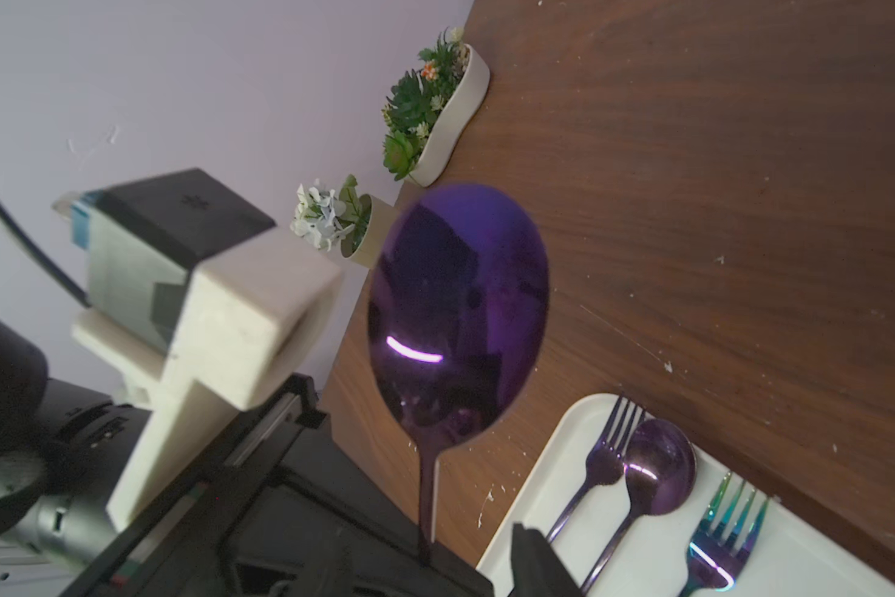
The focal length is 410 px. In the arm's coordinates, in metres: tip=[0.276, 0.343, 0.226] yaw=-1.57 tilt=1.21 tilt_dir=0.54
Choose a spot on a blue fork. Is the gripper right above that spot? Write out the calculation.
Blue fork: pixel (717, 560)
Spot straight below the gripper: (733, 553)
Error right in the image ≈ -0.008 m
Error up in the image ≈ -0.003 m
Image right, in the arm's axes = (cos(yaw), sin(yaw)) = (cos(-1.57), sin(-1.57)) = (0.001, -1.000)
Image up, in the arm's axes = (-sin(yaw), cos(yaw)) = (1.000, 0.001)
Move = error right × image right + error up × image up = -0.008 × (0.001, -1.000) + (-0.003) × (1.000, 0.001) = (-0.003, 0.008) m
Goal = tip + move = (0.276, 0.343) + (-0.003, 0.008) = (0.273, 0.351) m
Length of the move = √((-0.003)² + 0.008²) = 0.009 m
Lined up (within 0.02 m)? 0.009 < 0.02, so yes
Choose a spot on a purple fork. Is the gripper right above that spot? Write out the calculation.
Purple fork: pixel (603, 459)
Spot straight below the gripper: (733, 553)
Error right in the image ≈ -0.055 m
Error up in the image ≈ 0.048 m
Image right, in the arm's axes = (cos(yaw), sin(yaw)) = (cos(-1.57), sin(-1.57)) = (0.001, -1.000)
Image up, in the arm's axes = (-sin(yaw), cos(yaw)) = (1.000, 0.001)
Move = error right × image right + error up × image up = -0.055 × (0.001, -1.000) + 0.048 × (1.000, 0.001) = (0.048, 0.055) m
Goal = tip + move = (0.276, 0.343) + (0.048, 0.055) = (0.324, 0.398) m
Length of the move = √(0.048² + 0.055²) = 0.073 m
Lined up (within 0.02 m)? 0.073 ≥ 0.02, so no
